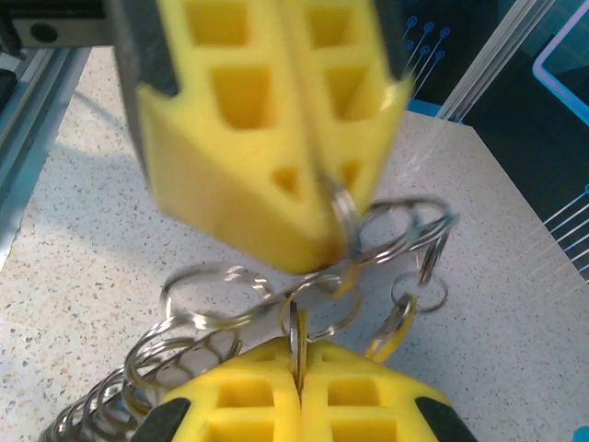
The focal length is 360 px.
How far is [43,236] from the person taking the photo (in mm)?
298

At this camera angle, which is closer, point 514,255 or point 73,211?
point 73,211

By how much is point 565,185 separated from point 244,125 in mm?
670

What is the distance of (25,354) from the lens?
0.241 metres

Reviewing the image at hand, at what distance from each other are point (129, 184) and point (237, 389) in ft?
1.107

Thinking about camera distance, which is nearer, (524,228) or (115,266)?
(115,266)

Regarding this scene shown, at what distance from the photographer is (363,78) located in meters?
0.069

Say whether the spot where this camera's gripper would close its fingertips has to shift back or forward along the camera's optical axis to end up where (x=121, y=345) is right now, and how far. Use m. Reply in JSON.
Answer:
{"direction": "forward", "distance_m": 0.172}

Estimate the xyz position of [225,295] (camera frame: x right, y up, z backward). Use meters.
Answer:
(-0.063, -0.062, -0.320)

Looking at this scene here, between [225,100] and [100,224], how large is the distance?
313 mm

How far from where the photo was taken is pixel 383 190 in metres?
0.500

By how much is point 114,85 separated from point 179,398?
488 millimetres

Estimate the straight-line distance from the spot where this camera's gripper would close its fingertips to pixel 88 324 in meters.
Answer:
0.237

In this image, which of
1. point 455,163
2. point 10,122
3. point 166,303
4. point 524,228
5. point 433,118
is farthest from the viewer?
point 433,118

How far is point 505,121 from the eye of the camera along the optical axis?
68.1cm

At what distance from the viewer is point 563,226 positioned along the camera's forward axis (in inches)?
22.18

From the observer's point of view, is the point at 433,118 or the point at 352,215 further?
the point at 433,118

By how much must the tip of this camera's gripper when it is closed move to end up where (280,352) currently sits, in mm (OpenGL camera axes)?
(-5, 5, 10)

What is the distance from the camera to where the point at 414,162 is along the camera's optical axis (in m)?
0.578

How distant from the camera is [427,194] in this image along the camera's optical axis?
531 millimetres

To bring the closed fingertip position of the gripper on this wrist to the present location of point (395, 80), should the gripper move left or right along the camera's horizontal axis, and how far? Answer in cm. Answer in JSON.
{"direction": "right", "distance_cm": 1.8}

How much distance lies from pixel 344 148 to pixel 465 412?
13.77 inches

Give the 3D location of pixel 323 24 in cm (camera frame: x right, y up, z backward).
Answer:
(0.5, 3.7, -6.5)

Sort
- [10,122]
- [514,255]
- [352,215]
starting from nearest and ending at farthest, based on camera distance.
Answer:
[352,215] → [10,122] → [514,255]

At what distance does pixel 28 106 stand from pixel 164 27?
44.6 centimetres

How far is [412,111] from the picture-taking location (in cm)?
74.8

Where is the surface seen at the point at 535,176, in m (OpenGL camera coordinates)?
(0.413, 0.083, -0.615)
